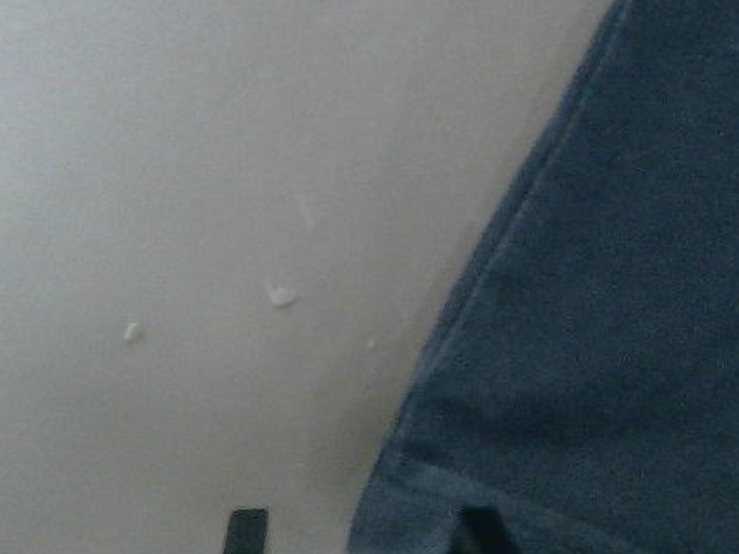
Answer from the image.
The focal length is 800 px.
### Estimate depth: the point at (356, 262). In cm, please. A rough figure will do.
17cm

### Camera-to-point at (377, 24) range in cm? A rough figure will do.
16cm

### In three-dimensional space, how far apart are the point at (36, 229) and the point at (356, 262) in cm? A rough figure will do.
7cm

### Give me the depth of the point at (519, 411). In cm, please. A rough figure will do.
16cm

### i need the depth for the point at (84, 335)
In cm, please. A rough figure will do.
16cm

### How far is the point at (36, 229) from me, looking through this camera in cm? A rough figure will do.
16cm

